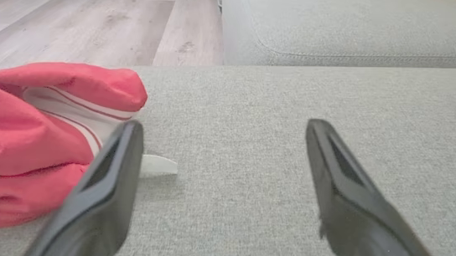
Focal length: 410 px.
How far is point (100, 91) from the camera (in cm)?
27.7
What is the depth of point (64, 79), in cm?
26.0
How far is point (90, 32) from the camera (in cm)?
185.0
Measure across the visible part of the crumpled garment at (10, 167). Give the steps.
Actual span: about 9.0 cm
Edge pixels: (1, 70), (16, 224)
Span in the image = sqrt((16 - 1)^2 + (224 - 70)^2) = 155 px
